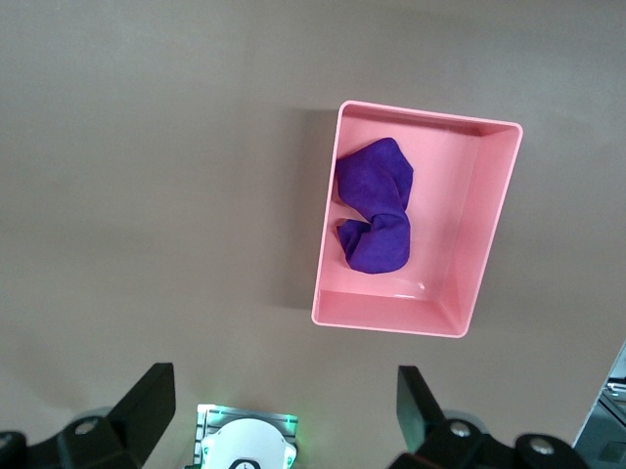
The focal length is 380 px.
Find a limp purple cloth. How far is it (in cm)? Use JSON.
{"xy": [375, 205], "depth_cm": 54.2}
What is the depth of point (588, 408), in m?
0.75
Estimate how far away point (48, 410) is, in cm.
73.7
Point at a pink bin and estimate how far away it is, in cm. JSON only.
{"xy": [489, 234], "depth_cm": 53.5}
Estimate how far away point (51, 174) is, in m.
0.59
